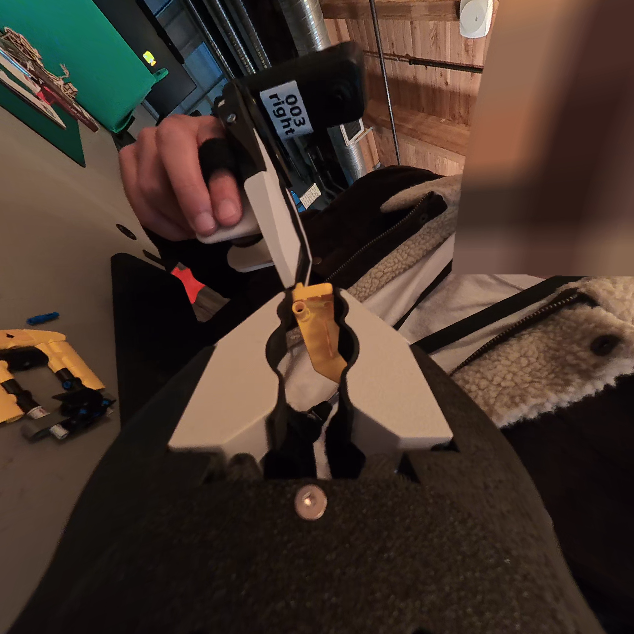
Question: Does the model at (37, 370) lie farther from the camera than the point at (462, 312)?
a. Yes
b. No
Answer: b

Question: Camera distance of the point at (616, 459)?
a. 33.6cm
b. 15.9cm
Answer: b

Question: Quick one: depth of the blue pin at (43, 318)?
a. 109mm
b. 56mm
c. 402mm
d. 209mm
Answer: d

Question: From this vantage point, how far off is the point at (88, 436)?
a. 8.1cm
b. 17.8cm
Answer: b

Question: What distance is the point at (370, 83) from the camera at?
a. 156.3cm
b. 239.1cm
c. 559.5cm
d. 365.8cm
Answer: d

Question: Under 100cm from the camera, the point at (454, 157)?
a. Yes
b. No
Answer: b

